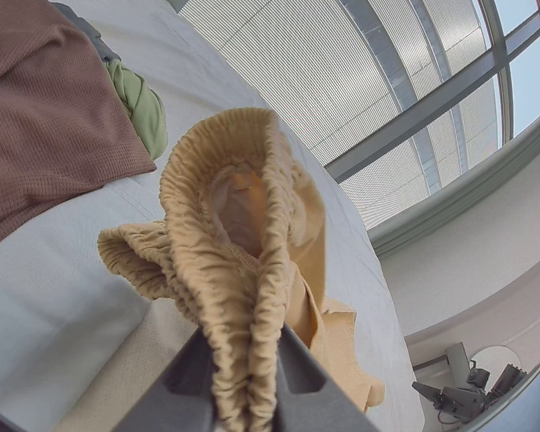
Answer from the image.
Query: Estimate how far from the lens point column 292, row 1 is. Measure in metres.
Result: 0.756
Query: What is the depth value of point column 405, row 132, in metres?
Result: 1.251
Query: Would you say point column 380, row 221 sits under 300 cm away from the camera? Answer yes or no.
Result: Yes.
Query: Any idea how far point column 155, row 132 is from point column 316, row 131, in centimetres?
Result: 127.0
